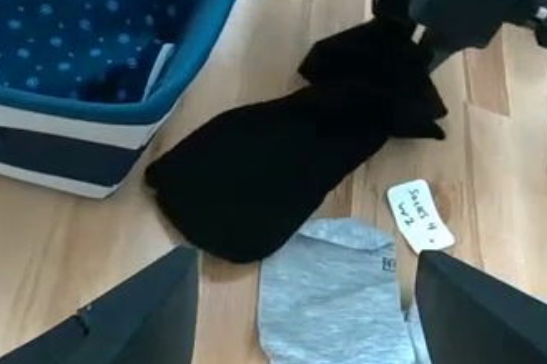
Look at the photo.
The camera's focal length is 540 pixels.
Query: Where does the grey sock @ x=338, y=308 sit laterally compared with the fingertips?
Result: right: 28 mm
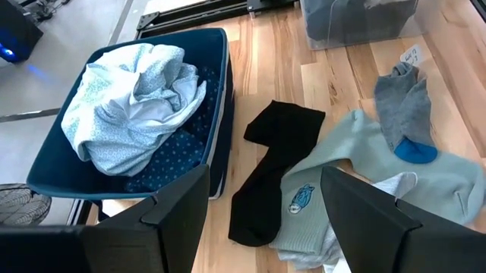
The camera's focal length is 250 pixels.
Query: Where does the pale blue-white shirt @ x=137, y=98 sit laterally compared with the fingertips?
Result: left: 160 mm
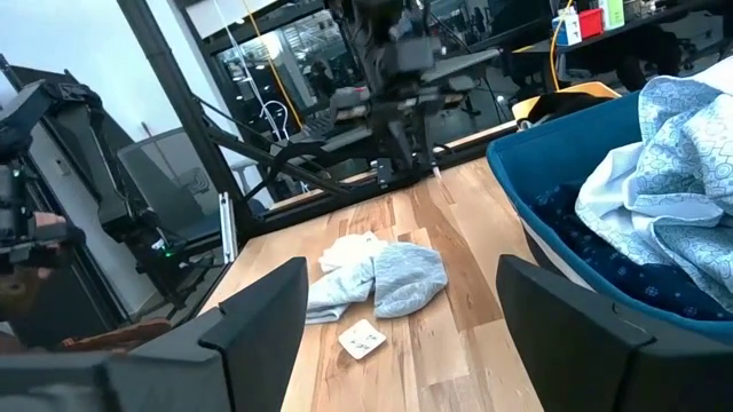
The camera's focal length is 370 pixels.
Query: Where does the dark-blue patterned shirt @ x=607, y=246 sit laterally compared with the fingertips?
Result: right: 132 mm
